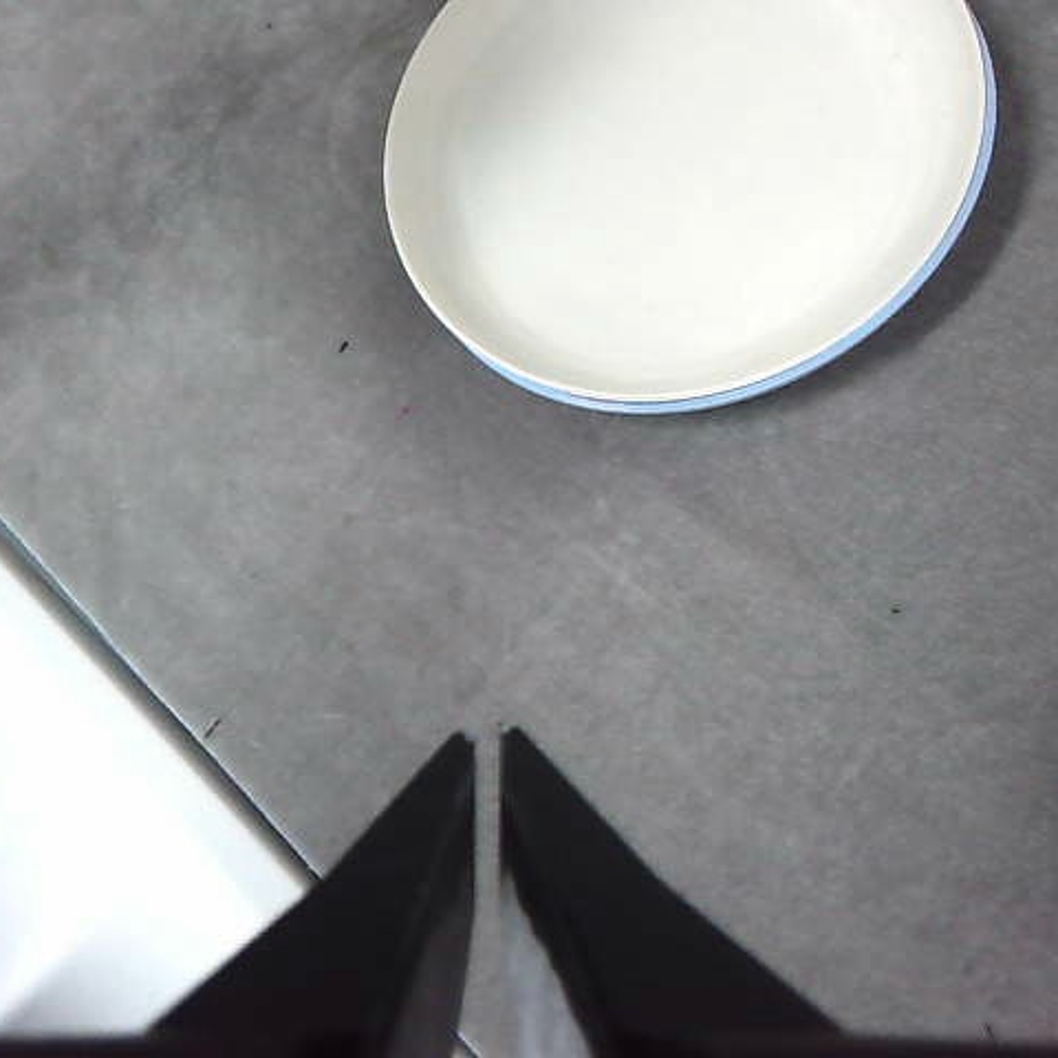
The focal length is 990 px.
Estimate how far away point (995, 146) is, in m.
0.33
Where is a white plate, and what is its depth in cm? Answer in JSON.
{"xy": [657, 203], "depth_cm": 36.1}
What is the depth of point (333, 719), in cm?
35.8
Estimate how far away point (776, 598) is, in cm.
31.4
